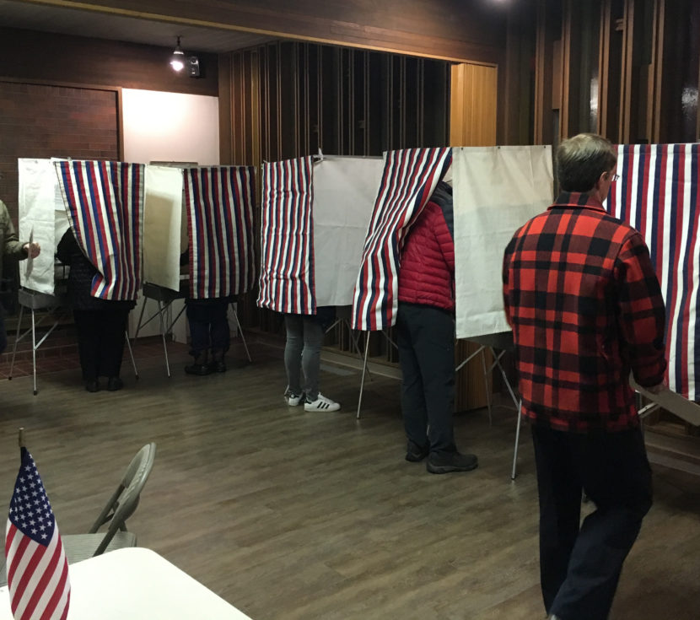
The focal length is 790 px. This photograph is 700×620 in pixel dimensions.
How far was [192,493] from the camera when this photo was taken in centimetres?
373

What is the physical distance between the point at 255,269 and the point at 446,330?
286cm

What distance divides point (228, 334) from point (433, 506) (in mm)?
3055

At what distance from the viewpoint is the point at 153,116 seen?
7.40m

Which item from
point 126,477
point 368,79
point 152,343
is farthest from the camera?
point 152,343

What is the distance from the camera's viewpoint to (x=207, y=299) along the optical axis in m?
5.96

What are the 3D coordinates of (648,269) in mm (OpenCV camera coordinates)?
(781, -106, 2076)

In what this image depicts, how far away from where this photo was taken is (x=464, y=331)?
381 cm

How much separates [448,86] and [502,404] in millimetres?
2219

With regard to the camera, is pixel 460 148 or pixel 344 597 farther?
pixel 460 148

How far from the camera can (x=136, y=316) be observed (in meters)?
7.55

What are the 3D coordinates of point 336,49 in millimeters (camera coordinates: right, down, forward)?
(-113, -2109, 6430)

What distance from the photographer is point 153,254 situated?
5.99 m

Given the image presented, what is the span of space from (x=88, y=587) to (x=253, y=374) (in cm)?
457

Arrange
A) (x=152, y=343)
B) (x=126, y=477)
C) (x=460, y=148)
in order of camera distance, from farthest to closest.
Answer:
(x=152, y=343)
(x=460, y=148)
(x=126, y=477)

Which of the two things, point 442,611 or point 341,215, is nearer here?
point 442,611

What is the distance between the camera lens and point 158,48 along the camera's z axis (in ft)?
24.3

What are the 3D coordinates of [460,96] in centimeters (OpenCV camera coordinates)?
(65, -125, 467)

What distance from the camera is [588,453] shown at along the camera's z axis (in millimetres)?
2170

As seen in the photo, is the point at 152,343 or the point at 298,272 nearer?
the point at 298,272

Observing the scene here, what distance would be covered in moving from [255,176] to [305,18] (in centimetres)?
340

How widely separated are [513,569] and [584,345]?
1.17 meters

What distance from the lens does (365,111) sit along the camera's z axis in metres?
6.07
